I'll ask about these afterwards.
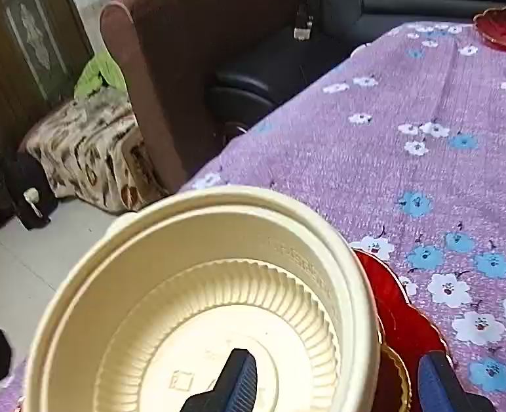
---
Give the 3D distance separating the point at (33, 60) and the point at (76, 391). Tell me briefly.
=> About 3104 millimetres.
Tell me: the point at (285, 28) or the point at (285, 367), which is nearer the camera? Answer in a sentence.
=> The point at (285, 367) is the nearer one.
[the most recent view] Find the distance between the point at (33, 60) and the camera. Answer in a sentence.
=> I'd say 2541 millimetres.
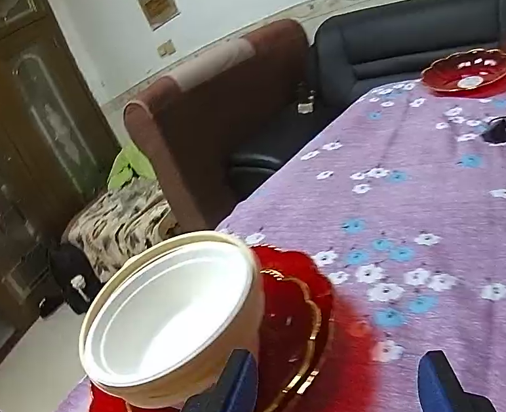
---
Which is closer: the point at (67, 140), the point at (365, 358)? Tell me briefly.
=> the point at (365, 358)
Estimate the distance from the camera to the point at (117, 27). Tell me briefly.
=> Around 2643 millimetres.
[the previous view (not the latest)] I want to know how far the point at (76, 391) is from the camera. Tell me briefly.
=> 149 millimetres from the camera.
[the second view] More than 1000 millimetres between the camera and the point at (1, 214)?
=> yes
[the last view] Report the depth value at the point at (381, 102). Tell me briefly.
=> About 641 millimetres.
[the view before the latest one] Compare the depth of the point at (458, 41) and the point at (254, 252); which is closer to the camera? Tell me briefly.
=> The point at (254, 252), by the look of it.
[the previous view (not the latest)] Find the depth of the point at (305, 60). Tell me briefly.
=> Estimated at 1292 millimetres.
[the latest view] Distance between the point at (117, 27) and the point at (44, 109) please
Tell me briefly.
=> About 856 millimetres, straight-line.
